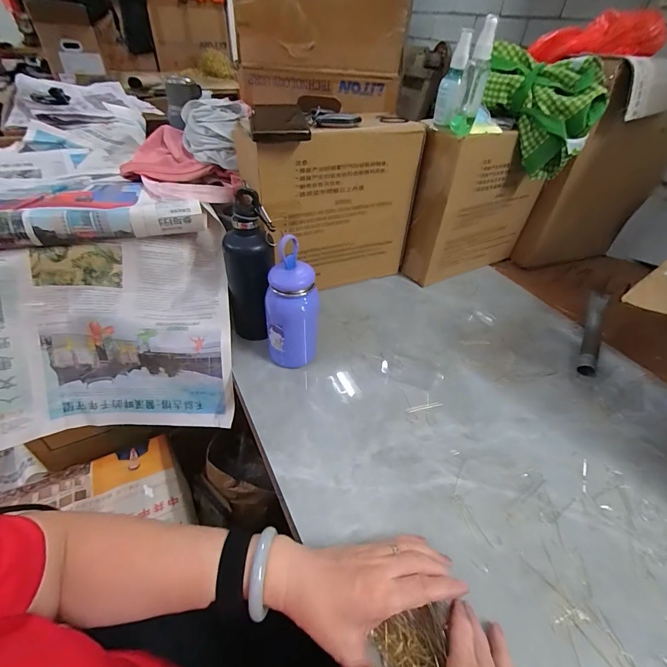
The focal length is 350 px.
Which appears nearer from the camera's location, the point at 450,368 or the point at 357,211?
the point at 450,368

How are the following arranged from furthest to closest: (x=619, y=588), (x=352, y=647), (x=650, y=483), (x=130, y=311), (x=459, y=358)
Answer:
(x=459, y=358)
(x=130, y=311)
(x=650, y=483)
(x=619, y=588)
(x=352, y=647)

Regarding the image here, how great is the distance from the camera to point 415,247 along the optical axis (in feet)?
2.269

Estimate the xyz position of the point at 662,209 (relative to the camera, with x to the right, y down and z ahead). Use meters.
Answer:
(0.752, -0.283, 0.799)

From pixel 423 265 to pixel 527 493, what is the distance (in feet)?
1.416

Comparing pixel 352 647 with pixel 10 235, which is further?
pixel 10 235

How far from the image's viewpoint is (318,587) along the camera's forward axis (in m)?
0.288

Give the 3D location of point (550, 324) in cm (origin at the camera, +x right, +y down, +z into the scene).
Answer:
(41.3, -1.7, 66.8)

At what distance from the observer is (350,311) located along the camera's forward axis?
2.104 feet

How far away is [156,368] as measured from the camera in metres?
0.523

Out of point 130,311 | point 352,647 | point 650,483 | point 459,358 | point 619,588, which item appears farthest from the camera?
point 459,358

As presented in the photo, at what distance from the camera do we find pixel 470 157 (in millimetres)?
563

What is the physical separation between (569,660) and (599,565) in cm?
9.9

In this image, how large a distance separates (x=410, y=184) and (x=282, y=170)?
0.787 ft

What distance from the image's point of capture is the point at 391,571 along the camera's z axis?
0.978 feet

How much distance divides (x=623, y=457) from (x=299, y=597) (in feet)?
1.429

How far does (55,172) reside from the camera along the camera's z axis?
0.714 m

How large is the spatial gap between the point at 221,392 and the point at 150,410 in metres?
0.120

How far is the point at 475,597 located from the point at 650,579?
18.7cm

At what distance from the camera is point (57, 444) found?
2.229ft

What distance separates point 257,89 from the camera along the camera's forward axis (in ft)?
2.402

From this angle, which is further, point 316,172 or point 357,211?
point 357,211

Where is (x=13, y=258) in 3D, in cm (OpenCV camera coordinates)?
(-41.3, -9.7, 45.2)
